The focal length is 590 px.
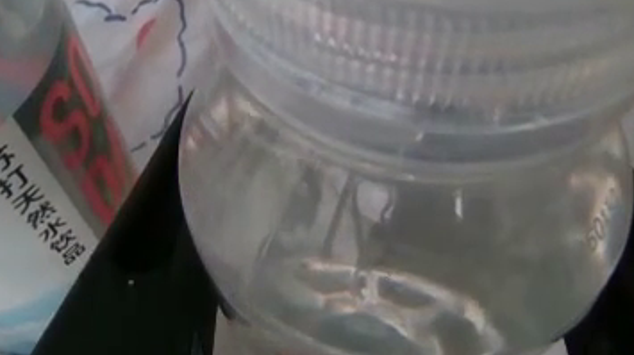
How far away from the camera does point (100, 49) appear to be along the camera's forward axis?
0.684 ft

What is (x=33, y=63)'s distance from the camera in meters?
0.092

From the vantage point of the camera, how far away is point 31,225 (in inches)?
4.13

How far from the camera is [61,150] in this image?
10.2cm

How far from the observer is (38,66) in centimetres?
9.3

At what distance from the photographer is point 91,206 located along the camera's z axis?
11.7 cm

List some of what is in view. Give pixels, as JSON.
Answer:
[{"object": "held bottle", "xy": [429, 159]}]

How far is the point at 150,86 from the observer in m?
0.216

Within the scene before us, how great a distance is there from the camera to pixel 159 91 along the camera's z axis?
0.713 feet
